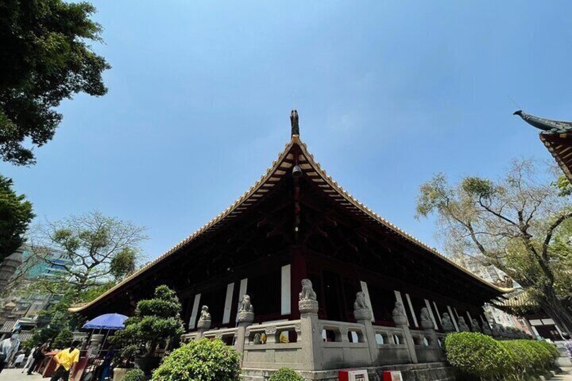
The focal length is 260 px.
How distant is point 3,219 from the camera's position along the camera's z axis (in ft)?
30.1

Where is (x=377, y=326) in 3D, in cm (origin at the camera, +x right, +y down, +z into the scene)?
(219, 326, 626)

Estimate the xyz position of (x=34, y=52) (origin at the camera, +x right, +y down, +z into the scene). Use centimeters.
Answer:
(-640, -351, 666)

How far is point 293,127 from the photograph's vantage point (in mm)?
5281

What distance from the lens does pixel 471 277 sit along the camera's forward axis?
12.0 metres

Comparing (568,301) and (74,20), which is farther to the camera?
(568,301)

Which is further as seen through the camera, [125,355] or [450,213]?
[450,213]

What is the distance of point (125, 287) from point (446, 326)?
14127 millimetres

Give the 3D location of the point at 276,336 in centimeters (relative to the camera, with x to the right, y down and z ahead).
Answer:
(-22, 324, 580)

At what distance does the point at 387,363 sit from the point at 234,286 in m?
5.01

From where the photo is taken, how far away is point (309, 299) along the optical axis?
525cm

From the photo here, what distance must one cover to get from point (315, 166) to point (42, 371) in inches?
769

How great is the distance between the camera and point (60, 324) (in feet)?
69.6

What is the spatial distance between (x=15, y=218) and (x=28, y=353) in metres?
19.1

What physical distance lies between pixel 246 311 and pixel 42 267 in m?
69.6

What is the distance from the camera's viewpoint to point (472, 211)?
18.5 m

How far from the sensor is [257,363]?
5.45 metres

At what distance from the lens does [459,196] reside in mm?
19672

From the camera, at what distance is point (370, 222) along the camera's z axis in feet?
23.5

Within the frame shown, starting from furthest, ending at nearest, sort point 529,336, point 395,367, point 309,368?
point 529,336 > point 395,367 > point 309,368

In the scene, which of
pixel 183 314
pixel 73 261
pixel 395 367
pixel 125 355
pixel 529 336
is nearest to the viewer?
pixel 395 367

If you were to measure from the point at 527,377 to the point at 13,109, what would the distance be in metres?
19.1
